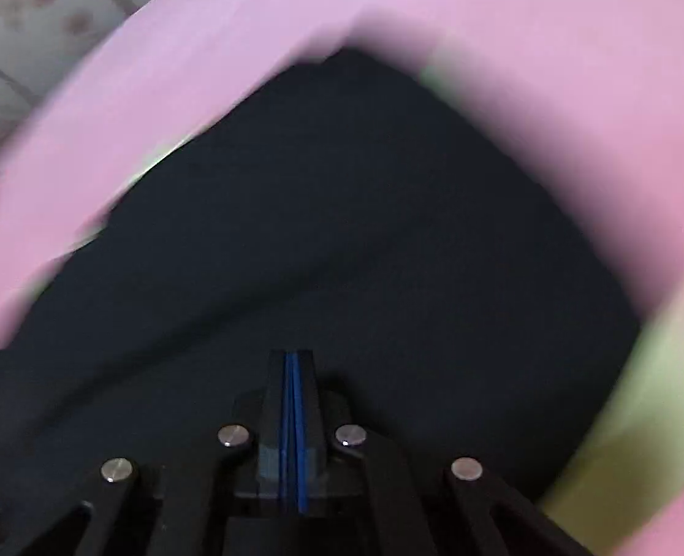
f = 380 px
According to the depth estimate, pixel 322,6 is twenty-eight centimetres from the camera.
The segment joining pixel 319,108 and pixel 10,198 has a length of eighty-six centimetres.
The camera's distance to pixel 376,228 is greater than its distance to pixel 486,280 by two centimetres.
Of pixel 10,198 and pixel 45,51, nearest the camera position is pixel 10,198.
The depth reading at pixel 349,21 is twenty-five centimetres.
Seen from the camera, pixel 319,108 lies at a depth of twenty centimetres.
